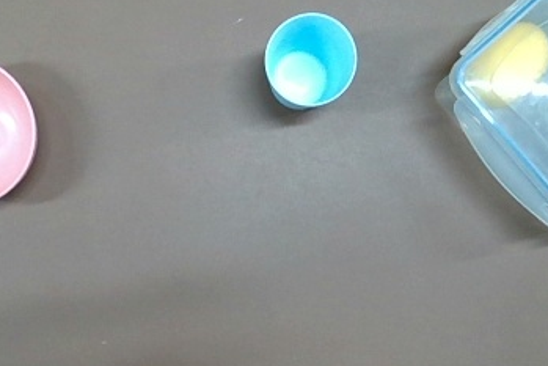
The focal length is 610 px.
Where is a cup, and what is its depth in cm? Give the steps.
Pixel: (311, 57)
Edge pixels: (296, 15), (325, 103)
Apparent span = √((325 - 296)² + (103 - 15)²) = 93 px
Actual span ≈ 8.3 cm
Depth = focal length × actual span / apparent span = 610 × 8.3 / 93 = 54.4 cm
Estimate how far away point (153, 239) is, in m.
0.59
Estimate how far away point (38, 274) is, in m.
0.60
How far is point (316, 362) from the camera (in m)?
0.60
